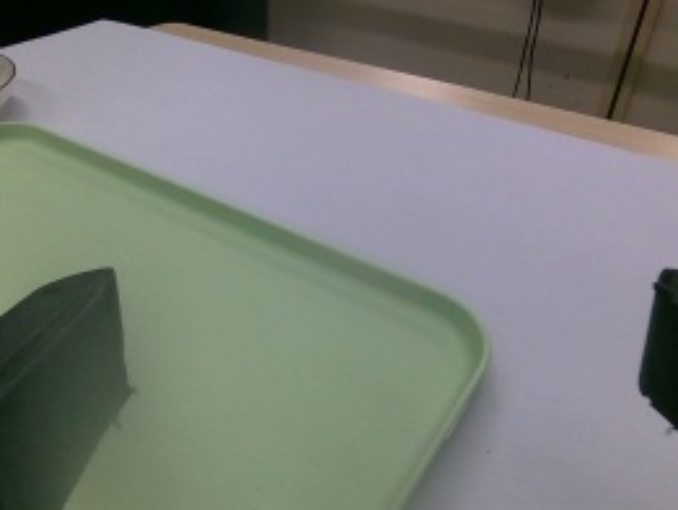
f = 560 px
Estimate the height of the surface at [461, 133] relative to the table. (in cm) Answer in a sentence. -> Measured up from the table, the surface at [461, 133] is at 0.0 centimeters.
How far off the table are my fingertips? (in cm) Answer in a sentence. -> To bring its tips level with the table, the hand must descend 10.2 centimeters.
